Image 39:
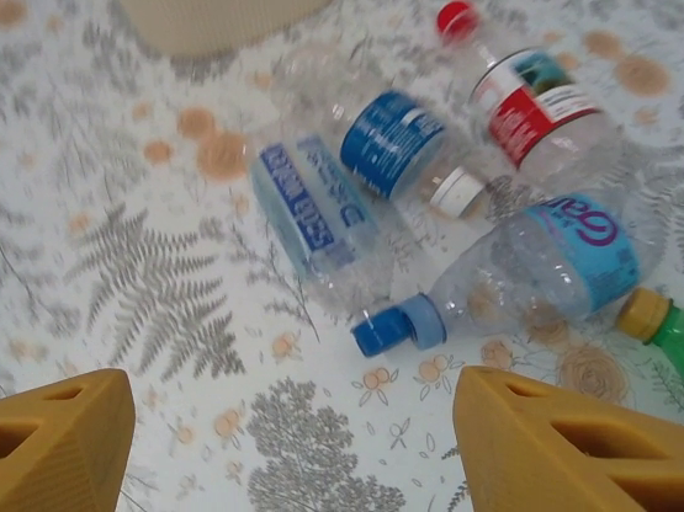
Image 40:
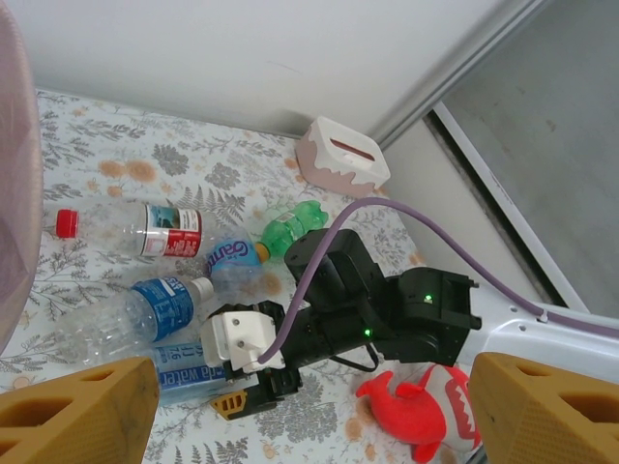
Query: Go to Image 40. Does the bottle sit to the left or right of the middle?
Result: Left.
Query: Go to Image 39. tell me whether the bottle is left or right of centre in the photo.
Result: Right.
